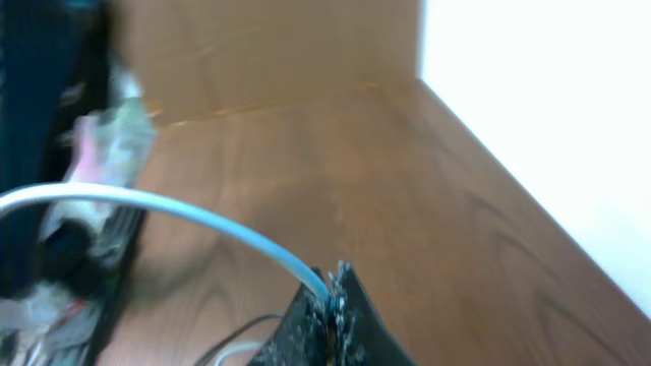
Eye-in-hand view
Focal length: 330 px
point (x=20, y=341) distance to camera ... 457 mm
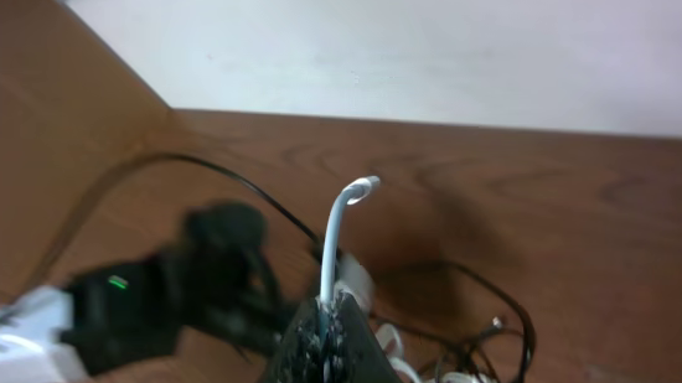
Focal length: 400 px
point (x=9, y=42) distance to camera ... 811 mm
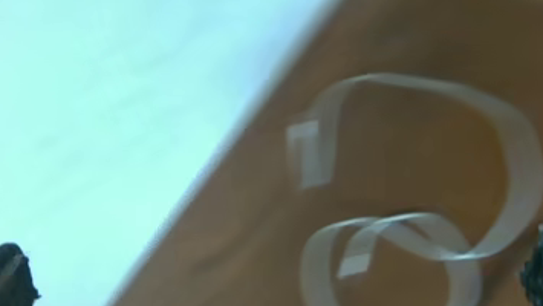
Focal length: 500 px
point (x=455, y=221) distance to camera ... 393 mm
